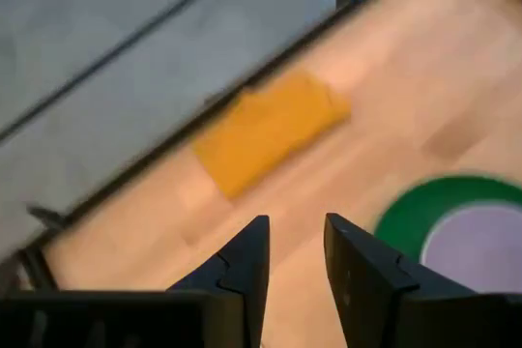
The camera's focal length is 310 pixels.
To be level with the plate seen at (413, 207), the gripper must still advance 27 centimeters.
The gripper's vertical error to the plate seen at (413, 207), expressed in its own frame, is 12 centimeters down.
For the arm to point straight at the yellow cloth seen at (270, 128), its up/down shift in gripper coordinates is 4 centimeters down.
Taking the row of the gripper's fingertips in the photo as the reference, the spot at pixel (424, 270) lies below it.
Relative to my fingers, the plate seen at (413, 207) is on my right.
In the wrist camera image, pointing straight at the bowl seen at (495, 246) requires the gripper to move down.
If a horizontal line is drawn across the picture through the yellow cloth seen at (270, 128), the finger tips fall below it.
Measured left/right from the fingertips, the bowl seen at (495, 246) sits 26 centimeters to the right.
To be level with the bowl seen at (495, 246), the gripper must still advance 21 centimeters.
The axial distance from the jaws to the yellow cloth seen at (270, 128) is 38 centimeters.
